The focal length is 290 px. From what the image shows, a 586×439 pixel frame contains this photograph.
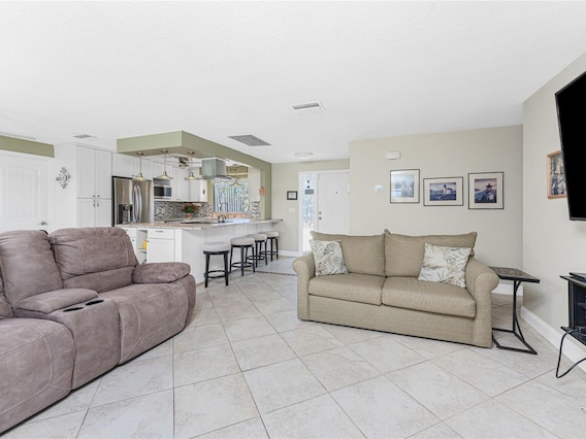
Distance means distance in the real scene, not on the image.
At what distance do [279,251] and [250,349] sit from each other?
474 cm

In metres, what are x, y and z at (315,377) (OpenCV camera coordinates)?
(0.16, 1.13, 2.04)

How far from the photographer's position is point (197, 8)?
5.50 ft

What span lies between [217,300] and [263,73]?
9.10 feet

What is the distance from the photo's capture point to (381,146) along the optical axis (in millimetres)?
4730

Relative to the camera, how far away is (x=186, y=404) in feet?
5.73

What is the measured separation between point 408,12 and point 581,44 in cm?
146

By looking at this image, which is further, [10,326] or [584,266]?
[584,266]

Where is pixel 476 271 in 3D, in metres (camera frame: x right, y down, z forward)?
(1.65, 0.47, 2.57)

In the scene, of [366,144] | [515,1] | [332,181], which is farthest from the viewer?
[332,181]

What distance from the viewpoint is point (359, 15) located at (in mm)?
1728

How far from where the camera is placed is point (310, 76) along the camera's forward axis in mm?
2518

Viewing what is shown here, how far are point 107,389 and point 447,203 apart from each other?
15.1ft

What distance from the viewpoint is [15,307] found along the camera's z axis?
1.96 metres

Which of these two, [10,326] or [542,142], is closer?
[10,326]

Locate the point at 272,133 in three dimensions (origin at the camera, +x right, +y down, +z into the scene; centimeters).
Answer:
(-31, -133, 442)

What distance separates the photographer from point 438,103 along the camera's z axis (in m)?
3.20

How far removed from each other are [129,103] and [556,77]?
4205mm

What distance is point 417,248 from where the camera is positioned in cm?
319

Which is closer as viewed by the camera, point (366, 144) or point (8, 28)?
point (8, 28)

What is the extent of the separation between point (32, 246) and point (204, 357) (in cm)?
156

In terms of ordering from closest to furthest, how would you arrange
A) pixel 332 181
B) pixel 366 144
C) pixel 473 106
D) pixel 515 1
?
pixel 515 1 → pixel 473 106 → pixel 366 144 → pixel 332 181

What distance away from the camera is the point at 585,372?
82.6 inches
